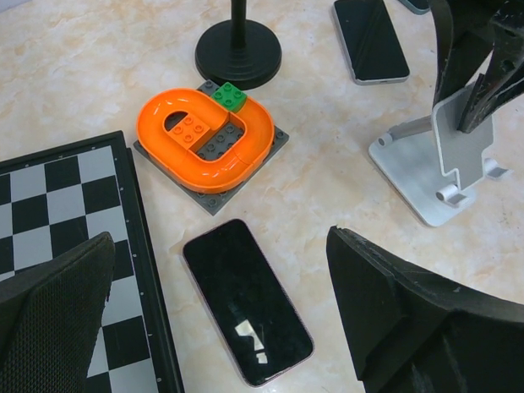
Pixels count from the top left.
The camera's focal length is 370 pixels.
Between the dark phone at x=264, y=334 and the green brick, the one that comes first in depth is the dark phone.
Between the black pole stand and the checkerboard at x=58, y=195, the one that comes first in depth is the checkerboard.
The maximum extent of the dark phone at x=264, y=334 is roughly 146 millimetres.
